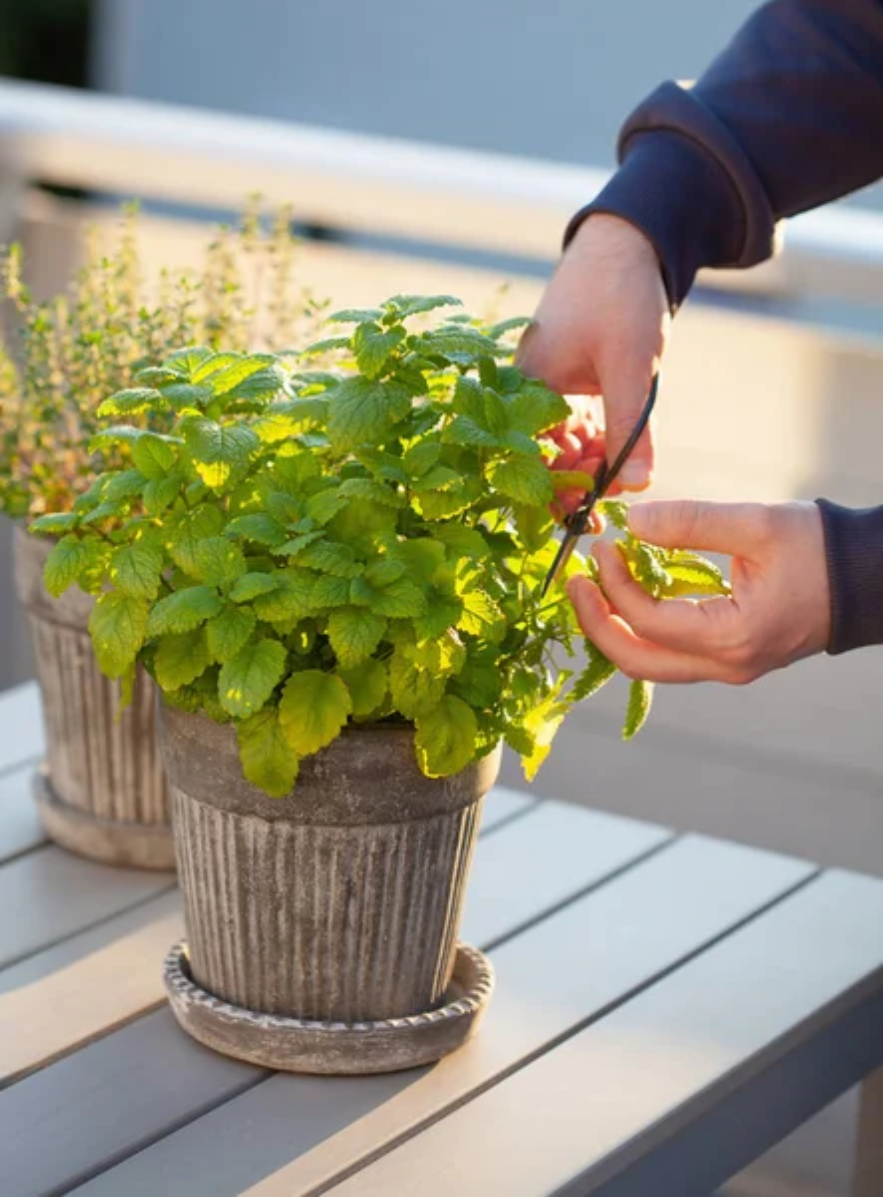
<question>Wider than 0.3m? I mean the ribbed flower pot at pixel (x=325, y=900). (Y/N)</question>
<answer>N</answer>
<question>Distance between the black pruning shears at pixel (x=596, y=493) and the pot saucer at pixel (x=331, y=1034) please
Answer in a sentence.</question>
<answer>A straight line from the black pruning shears at pixel (x=596, y=493) to the pot saucer at pixel (x=331, y=1034) would be 0.33m long.</answer>
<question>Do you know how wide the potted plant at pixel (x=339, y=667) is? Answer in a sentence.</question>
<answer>Edge to edge, the potted plant at pixel (x=339, y=667) spans 0.28m.</answer>
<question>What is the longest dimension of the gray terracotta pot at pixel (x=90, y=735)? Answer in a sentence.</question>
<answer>The longest visible dimension of the gray terracotta pot at pixel (x=90, y=735) is 0.22m.</answer>
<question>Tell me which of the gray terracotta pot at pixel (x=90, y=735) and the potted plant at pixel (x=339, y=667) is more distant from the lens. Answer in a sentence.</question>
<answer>Of the gray terracotta pot at pixel (x=90, y=735) and the potted plant at pixel (x=339, y=667), the more distant from the viewpoint is the gray terracotta pot.</answer>
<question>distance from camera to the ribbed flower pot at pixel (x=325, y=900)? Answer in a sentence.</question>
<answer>In camera coordinates, the ribbed flower pot at pixel (x=325, y=900) has a depth of 1.49m.</answer>
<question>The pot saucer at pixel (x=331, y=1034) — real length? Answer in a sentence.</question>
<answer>The object referred to as the pot saucer at pixel (x=331, y=1034) is roughly 0.16m long.</answer>
